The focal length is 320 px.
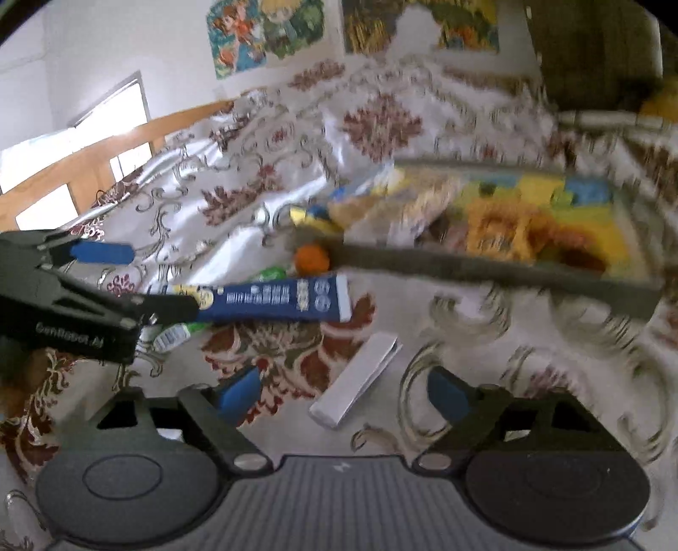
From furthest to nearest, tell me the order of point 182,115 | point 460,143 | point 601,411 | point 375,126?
1. point 182,115
2. point 375,126
3. point 460,143
4. point 601,411

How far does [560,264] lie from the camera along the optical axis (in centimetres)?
20.7

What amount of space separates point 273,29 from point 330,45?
24.3cm

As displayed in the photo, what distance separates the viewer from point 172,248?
339mm

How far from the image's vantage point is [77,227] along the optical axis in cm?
33.5

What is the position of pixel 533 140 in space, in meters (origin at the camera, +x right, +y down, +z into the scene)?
(0.345, -0.278, 0.443)

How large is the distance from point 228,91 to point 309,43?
0.400 metres

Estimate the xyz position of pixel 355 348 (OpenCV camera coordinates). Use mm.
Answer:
(9, 38, 218)

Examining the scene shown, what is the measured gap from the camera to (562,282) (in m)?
0.187

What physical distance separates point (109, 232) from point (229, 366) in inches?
11.94

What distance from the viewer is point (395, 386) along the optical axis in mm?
190

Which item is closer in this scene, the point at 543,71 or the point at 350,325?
the point at 350,325

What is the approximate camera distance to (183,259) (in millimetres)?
336

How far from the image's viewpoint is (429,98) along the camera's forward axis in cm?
53.4

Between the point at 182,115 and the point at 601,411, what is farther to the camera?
the point at 182,115

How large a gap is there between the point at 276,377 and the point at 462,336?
0.129 meters

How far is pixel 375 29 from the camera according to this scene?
2.581ft

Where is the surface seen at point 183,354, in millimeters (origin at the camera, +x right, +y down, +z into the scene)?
(-127, 48, 225)

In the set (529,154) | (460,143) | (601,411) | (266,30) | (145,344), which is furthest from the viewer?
(266,30)

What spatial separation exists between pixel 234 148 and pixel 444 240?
535 millimetres

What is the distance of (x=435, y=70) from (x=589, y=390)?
721 millimetres

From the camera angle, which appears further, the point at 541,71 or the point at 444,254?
the point at 541,71

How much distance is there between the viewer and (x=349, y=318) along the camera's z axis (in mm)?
239
